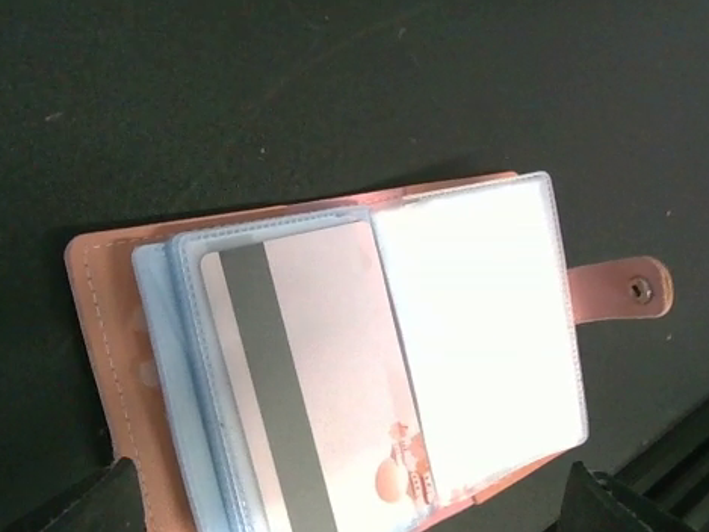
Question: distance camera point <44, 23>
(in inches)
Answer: 5.5 inches

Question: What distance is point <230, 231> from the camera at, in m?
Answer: 0.146 meters

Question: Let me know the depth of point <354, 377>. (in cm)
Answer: 16.3 centimeters

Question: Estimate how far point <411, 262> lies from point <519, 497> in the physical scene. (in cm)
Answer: 9.8 centimeters

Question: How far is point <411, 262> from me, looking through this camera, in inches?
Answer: 7.1 inches

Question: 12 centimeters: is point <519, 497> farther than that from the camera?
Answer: Yes

